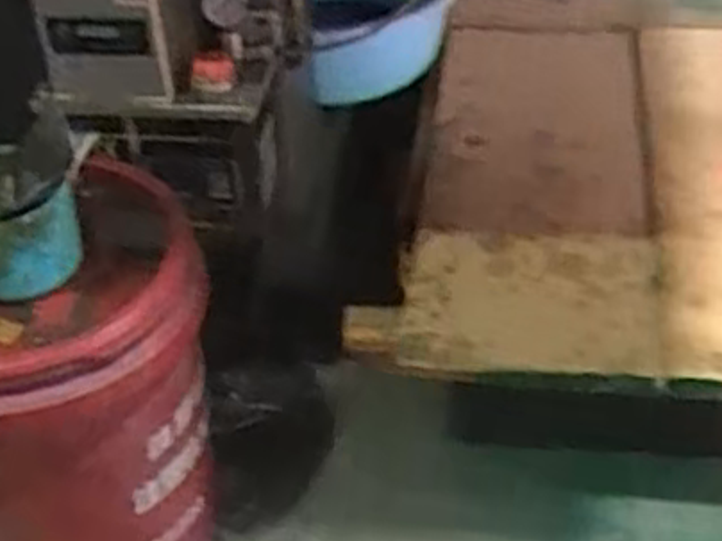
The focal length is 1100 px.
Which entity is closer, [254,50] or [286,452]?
[254,50]

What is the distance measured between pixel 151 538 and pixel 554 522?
408 millimetres

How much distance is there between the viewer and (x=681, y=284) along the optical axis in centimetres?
109.9

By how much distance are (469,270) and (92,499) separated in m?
0.440

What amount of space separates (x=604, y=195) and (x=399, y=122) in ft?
0.888

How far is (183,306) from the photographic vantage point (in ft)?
2.965

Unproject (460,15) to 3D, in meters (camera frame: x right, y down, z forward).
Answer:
(0.136, -0.349, 1.508)

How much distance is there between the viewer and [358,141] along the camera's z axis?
1352 millimetres

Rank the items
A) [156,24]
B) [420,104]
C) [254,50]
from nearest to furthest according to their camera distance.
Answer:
[156,24] < [254,50] < [420,104]

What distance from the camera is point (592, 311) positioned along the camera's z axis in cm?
109.5

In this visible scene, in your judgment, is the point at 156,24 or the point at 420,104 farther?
the point at 420,104

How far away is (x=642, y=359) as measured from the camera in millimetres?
1057

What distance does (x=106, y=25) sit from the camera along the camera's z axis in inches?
36.67

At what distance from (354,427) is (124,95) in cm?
45.4

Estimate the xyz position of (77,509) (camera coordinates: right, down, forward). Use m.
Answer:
(-0.254, 0.215, 0.982)

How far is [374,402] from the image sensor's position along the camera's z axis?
123.8 centimetres

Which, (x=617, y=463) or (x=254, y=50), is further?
(x=617, y=463)

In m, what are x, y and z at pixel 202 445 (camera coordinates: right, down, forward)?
(-0.150, 0.166, 1.039)

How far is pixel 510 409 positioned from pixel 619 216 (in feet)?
0.802

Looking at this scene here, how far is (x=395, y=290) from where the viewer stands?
1.233m

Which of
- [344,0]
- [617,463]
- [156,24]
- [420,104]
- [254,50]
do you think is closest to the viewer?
[156,24]

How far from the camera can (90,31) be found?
3.077ft

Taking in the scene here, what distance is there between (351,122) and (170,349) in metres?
0.536
